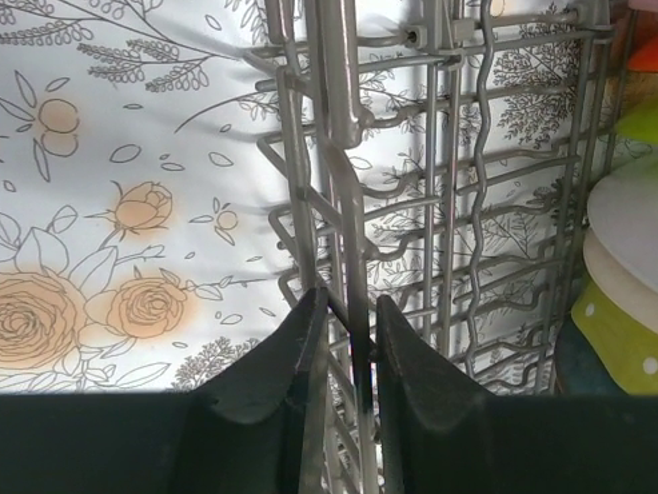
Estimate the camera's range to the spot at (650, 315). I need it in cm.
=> 20.1 cm.
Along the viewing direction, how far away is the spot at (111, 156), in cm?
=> 16.9 cm.
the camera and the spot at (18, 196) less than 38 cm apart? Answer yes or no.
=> Yes.
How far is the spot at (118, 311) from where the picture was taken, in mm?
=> 193 mm.
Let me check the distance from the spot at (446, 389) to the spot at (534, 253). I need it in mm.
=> 218 mm.
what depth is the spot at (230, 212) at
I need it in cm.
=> 19.4 cm.
